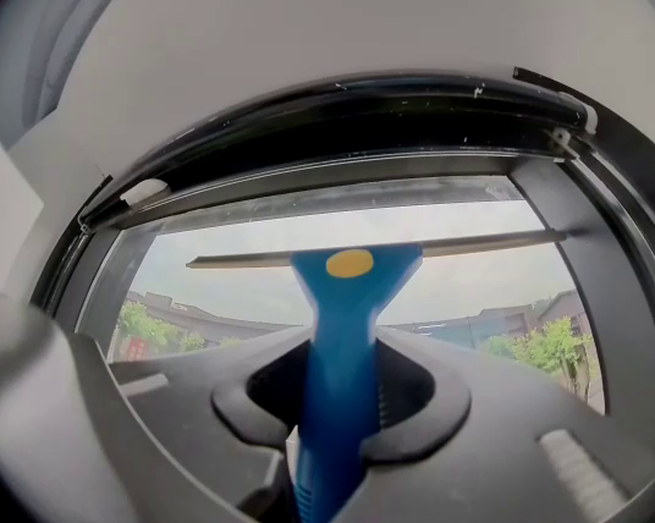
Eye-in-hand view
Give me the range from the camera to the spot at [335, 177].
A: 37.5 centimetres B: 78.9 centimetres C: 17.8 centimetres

C: 17.8 centimetres

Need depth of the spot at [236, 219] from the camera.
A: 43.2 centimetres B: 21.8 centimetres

B: 21.8 centimetres

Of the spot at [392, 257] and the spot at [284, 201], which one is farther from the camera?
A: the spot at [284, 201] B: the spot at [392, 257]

A: the spot at [284, 201]

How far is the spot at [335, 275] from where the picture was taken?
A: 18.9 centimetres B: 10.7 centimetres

B: 10.7 centimetres

